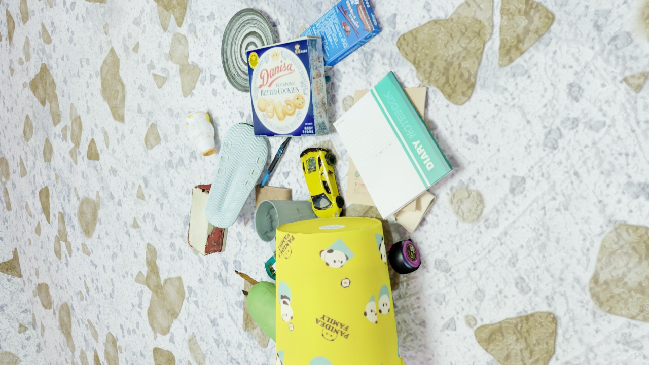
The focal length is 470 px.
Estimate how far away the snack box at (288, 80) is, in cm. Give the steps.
Endpoints: (299, 37), (299, 136)
Physical size ≈ 19.5 cm
Size in the image = 136 − 37 = 99 px
Distance from the camera = focal length × physical size / size in the image = 470 × 19.5 / 99 = 92.6 cm
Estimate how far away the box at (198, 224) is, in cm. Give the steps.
Endpoints: (210, 184), (203, 255)
Physical size ≈ 17.8 cm
Size in the image = √((210 − 203)² + (255 − 184)²) = 71 px
Distance from the camera = focal length × physical size / size in the image = 470 × 17.8 / 71 = 117.8 cm
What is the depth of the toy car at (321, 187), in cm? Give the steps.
Endpoints: (315, 147), (329, 217)
Physical size ≈ 14.1 cm
Size in the image = √((329 − 315)² + (217 − 147)²) = 71 px
Distance from the camera = focal length × physical size / size in the image = 470 × 14.1 / 71 = 93.3 cm
